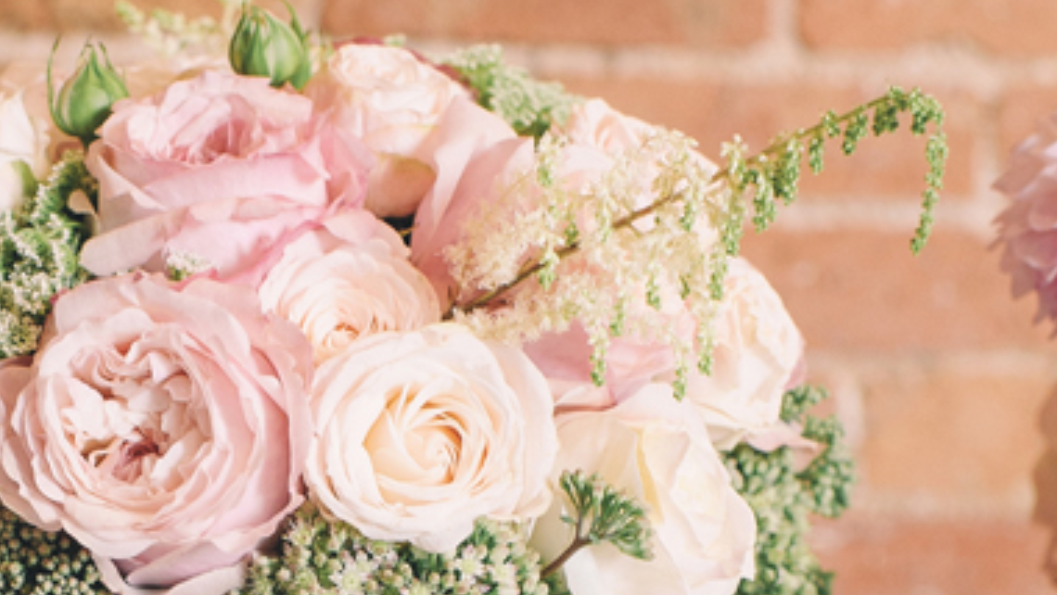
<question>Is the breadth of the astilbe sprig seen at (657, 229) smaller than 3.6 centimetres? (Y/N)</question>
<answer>N</answer>
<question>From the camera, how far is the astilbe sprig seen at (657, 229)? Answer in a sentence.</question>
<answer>The distance between the camera and the astilbe sprig seen at (657, 229) comes out to 55.1 centimetres.</answer>
